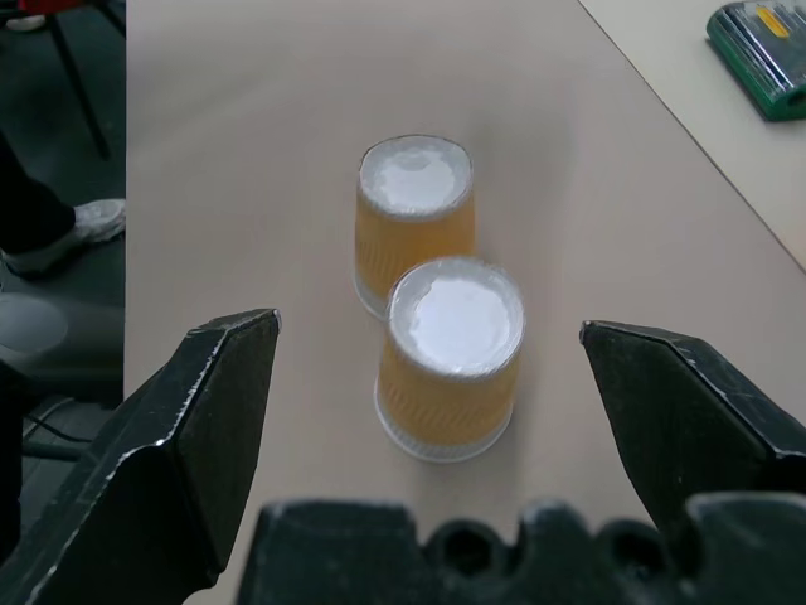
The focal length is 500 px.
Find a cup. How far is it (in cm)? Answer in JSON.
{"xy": [416, 217], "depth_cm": 21.2}
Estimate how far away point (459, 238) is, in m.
0.232
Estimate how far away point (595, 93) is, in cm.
38.3
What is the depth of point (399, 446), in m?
0.241
